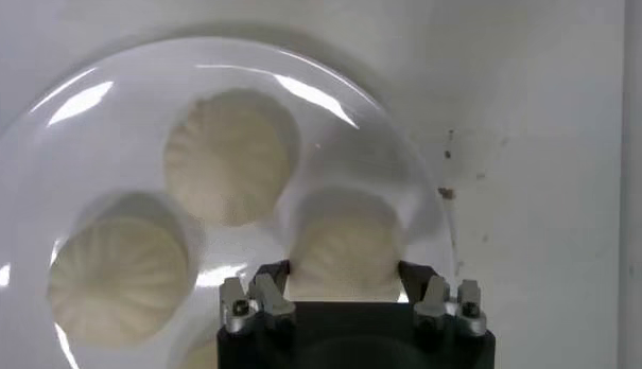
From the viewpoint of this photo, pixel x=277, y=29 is 25.2 centimetres away.
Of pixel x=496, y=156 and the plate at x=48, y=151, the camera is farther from pixel x=496, y=156.
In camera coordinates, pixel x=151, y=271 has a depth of 23.9 centimetres.
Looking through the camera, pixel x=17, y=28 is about 23.8 centimetres away.
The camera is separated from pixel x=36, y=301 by 23.3 centimetres.
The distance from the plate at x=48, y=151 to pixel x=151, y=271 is 10.2 centimetres.
